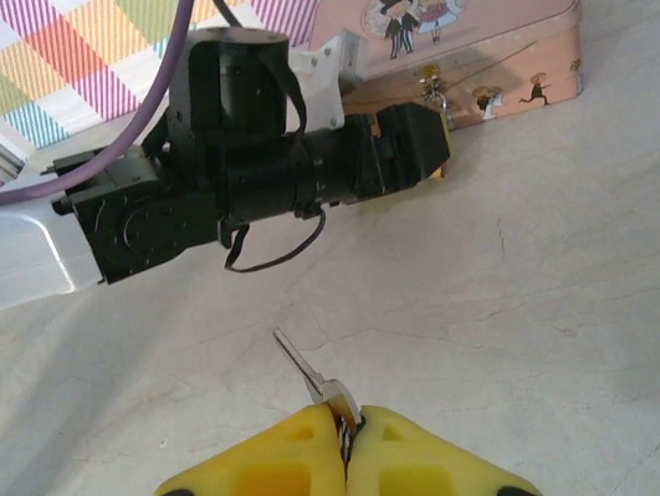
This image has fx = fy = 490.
Give the depth of the tin located at [466, 27] relative to the camera.
Roughly 16.0 inches.

Give the depth of pixel [61, 399] relative to the camera.
Roughly 19.8 inches.

Give the depth of pixel [403, 443] relative to the camera.
Roughly 3.0 inches.

Give the depth of pixel [407, 9] relative to the camera.
Roughly 18.2 inches.

Give the depth of pixel [42, 419] relative to the camera.
Roughly 19.6 inches.

Give the depth of pixel [568, 231] relative to the camera.
Roughly 14.1 inches.

What is the depth value of pixel [30, 27]?
Roughly 28.5 inches.

Need depth of pixel [500, 54] from the camera.
Roughly 15.5 inches.

